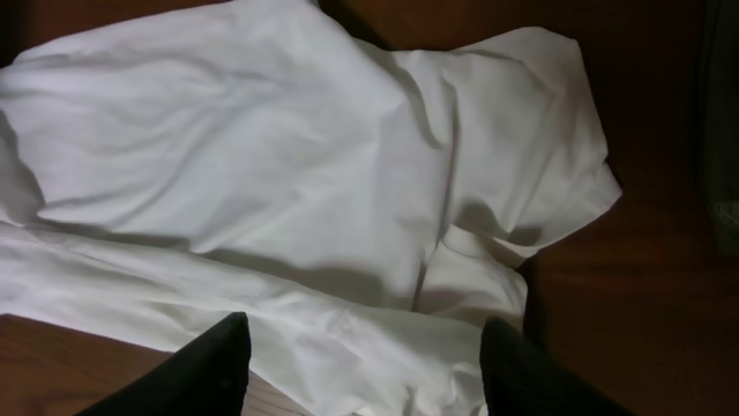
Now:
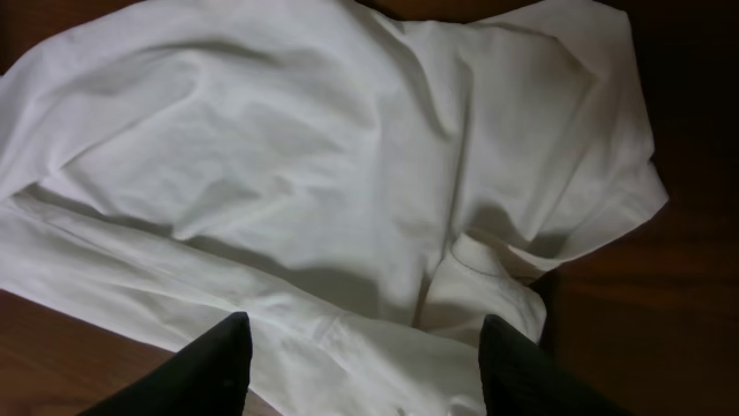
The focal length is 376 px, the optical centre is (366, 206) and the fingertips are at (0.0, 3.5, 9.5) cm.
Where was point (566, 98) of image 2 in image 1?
[533, 112]
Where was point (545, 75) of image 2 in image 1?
[515, 93]
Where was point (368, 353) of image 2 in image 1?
[377, 336]
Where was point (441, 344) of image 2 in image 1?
[441, 324]
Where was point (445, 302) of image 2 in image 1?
[440, 286]
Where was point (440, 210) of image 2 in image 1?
[435, 208]
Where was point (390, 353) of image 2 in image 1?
[397, 334]
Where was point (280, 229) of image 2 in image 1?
[291, 235]
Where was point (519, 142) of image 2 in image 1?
[497, 149]
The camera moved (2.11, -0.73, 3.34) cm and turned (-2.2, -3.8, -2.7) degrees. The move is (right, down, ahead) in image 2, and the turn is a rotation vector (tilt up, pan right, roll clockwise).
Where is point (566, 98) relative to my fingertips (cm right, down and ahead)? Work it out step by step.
Match in image 1: (533, 112)
Lens distortion: small
Without the rotation = (533, 112) rotated by (2.2, 3.8, 2.7) degrees = (571, 102)
Parallax in x = 571 − 566 = 5 px, too small to triangulate
Estimated depth ≈ 22.6 cm
Right of the camera ≈ 12.2 cm
Down from the camera ≈ -6.5 cm
Offset = (right, down, depth) − fingertips = (12.2, -6.5, 22.6) − (0.0, 3.5, 9.5) = (12.2, -10.0, 13.1) cm
Would the fingertips close on that exact spot? no
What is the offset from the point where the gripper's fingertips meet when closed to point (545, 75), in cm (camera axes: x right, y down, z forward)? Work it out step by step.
Match in image 1: (515, 93)
Lens distortion: small
Without the rotation = (515, 93) rotated by (2.2, 3.8, 2.7) degrees = (553, 81)
Parallax in x = 553 − 545 = 8 px, too small to triangulate
Estimated depth ≈ 22.7 cm
Right of the camera = (x − centre x) × depth ÷ focal length = (545 − 366) × 22.7 ÷ 376 = 10.8 cm
Down from the camera = (y − centre y) × depth ÷ focal length = (75 − 206) × 22.7 ÷ 376 = -7.9 cm
Offset = (right, down, depth) − fingertips = (10.8, -7.9, 22.7) − (0.0, 3.5, 9.5) = (10.8, -11.4, 13.2) cm
Would the fingertips close on that exact spot? no
